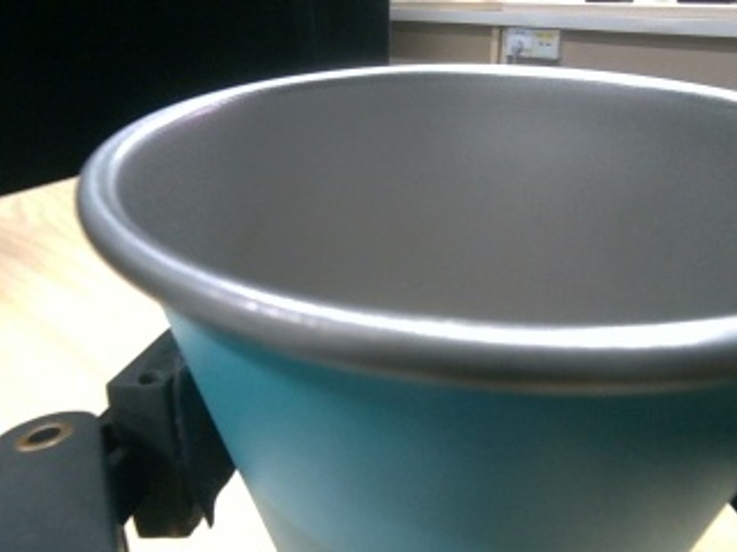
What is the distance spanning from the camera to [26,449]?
6.5cm

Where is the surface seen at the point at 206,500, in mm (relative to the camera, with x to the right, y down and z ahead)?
(-25, 34, 78)

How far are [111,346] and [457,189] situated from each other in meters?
0.25

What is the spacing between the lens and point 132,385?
7.1 cm

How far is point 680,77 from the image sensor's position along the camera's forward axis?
1.36 m

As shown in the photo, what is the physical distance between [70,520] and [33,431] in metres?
0.02

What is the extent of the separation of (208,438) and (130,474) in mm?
11

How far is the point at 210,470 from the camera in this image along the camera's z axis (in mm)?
79

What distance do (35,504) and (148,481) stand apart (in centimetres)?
2.1

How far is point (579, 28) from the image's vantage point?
148.1cm

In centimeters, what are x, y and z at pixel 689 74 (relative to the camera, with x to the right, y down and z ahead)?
(91.9, -57.8, 134.9)

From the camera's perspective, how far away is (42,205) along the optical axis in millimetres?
489

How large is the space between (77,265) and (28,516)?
0.38m

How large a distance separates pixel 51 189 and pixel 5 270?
0.550 feet

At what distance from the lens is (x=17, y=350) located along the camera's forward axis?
0.30 m

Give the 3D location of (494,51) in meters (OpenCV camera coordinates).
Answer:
(0.429, -0.766, 1.670)

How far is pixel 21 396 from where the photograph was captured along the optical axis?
0.876ft

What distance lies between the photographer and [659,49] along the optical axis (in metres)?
1.37
